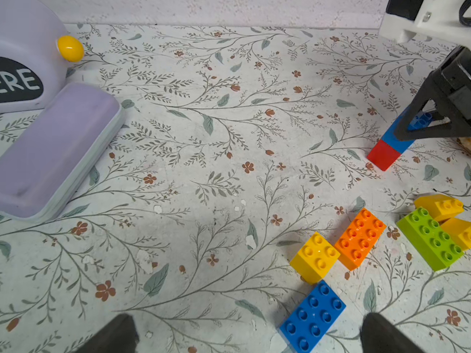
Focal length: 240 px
If the robot pushed the lime green brick at (421, 229) sideways toward the lego at (315, 314), would it push to the right or left, as seen by the camera? left
If one person said the lime green brick at (421, 229) is left of the lego at (315, 314) and another said the lego at (315, 314) is left of the lime green brick at (421, 229), which claim would be right, the second claim or the first claim? the second claim
